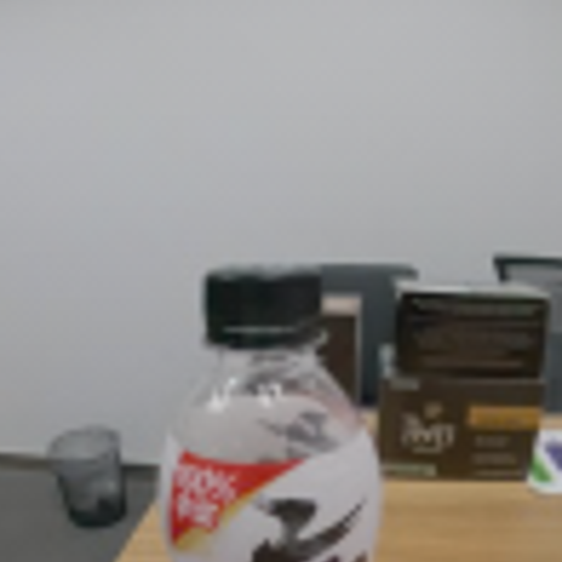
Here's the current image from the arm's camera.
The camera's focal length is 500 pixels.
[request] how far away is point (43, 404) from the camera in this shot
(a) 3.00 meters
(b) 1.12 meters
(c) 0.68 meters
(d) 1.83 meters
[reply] d
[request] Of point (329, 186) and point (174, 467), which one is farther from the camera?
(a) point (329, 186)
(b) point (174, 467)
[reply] a
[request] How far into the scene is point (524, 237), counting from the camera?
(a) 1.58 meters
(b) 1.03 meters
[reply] a
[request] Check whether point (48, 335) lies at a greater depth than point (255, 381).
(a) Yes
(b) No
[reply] a
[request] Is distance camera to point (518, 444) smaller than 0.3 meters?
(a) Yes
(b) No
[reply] b
